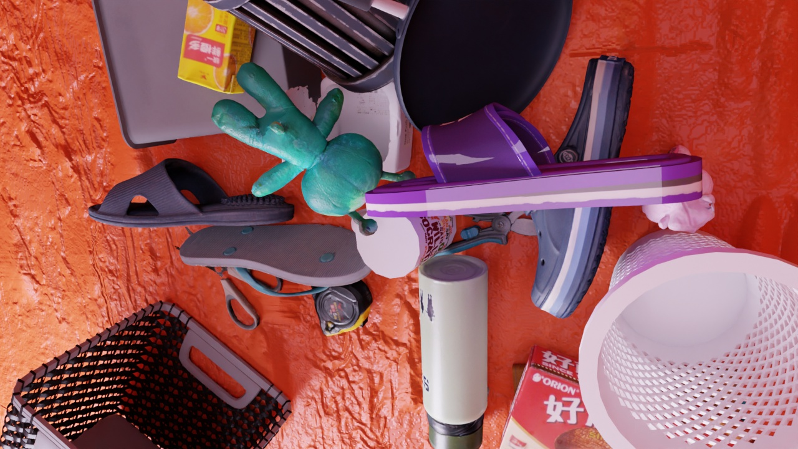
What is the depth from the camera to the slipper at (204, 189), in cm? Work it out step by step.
Edges: (88, 208), (294, 208)
Physical size across the line of sight ~ 25.4 cm
Apparent size = 294 - 88 = 206 px
Focal length ~ 570 px
Depth = focal length * physical size / apparent size = 570 * 25.4 / 206 = 70.3 cm
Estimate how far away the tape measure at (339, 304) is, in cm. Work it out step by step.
Edges: (316, 313), (372, 297)
Physical size across the line of sight ~ 7.2 cm
Apparent size = sqrt((372 - 316)**2 + (313 - 297)**2) = 58 px
Depth = focal length * physical size / apparent size = 570 * 7.2 / 58 = 70.8 cm
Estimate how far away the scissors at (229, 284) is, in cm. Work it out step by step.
Edges: (185, 228), (282, 282)
Physical size across the line of sight ~ 14.9 cm
Apparent size = sqrt((282 - 185)**2 + (282 - 228)**2) = 111 px
Depth = focal length * physical size / apparent size = 570 * 14.9 / 111 = 76.5 cm
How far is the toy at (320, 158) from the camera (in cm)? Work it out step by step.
Edges: (213, 108), (412, 179)
Physical size across the line of sight ~ 19.9 cm
Apparent size = sqrt((412 - 213)**2 + (179 - 108)**2) = 211 px
Depth = focal length * physical size / apparent size = 570 * 19.9 / 211 = 53.8 cm
